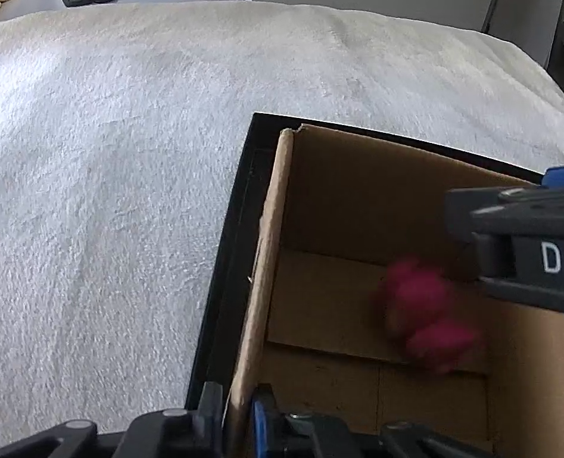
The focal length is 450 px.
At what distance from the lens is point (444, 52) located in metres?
0.532

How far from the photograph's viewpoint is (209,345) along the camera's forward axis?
215mm

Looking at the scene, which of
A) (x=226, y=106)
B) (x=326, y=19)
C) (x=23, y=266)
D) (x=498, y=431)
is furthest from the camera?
(x=326, y=19)

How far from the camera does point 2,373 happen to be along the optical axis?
0.199m

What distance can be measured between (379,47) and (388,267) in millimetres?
366

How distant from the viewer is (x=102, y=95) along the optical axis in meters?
0.392

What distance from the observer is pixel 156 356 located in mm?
222

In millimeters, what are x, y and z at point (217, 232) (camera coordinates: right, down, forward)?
(-41, 2, 284)

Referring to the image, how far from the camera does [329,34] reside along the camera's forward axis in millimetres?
529

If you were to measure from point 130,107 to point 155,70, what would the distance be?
0.075m

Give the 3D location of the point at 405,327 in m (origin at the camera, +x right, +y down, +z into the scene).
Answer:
(0.068, 0.052, 0.229)

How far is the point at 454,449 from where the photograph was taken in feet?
0.260

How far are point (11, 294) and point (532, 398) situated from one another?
0.299m

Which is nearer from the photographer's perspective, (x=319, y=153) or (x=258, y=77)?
(x=319, y=153)

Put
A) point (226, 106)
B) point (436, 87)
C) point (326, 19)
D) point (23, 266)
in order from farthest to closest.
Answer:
point (326, 19)
point (436, 87)
point (226, 106)
point (23, 266)

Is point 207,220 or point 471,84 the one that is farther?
point 471,84

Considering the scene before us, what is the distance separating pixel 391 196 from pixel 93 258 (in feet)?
0.590

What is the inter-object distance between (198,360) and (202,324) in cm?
1.9

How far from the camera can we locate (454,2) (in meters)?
1.380

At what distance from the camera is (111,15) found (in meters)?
0.532

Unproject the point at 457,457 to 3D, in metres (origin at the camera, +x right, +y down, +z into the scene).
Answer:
(0.037, 0.045, 0.077)

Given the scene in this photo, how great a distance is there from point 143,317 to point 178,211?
0.084m
